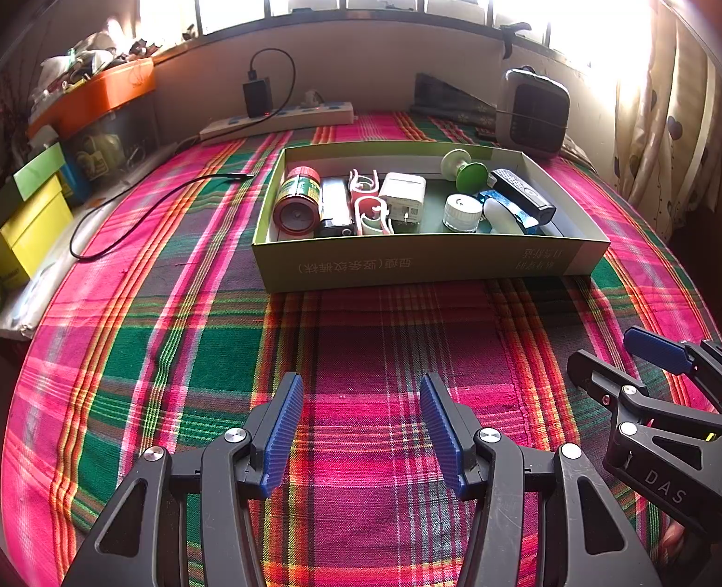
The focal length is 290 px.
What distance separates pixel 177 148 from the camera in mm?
397

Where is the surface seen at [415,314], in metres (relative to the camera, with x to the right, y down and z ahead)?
(0.029, 0.011, 0.152)

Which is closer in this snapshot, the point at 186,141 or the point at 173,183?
the point at 173,183

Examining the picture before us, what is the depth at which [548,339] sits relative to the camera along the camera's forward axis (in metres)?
0.139

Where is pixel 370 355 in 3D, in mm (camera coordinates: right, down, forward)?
(4, 30, 136)

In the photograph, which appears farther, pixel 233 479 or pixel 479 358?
pixel 479 358

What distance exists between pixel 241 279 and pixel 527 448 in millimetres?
171

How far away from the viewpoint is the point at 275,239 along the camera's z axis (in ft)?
0.608

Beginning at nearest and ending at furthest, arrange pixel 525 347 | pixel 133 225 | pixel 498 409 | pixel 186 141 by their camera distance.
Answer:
pixel 498 409
pixel 525 347
pixel 133 225
pixel 186 141

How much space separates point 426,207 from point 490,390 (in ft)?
0.494

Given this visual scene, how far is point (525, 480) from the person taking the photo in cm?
5.7

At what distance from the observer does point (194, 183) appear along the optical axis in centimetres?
27.2

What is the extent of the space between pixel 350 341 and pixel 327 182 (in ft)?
0.499

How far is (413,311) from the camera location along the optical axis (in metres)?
0.153

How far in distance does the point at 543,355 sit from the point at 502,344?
0.027 metres

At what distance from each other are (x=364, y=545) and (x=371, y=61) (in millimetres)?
611

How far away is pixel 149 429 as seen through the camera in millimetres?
104

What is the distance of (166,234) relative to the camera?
211 millimetres

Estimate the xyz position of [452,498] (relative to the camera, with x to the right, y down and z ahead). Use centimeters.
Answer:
(3.7, 8.2, 9.0)

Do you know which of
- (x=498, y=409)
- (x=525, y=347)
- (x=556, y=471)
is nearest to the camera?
(x=556, y=471)

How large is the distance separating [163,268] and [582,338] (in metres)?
0.295

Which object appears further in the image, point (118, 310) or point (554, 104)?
point (554, 104)

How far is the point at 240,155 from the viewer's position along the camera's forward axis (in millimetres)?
324
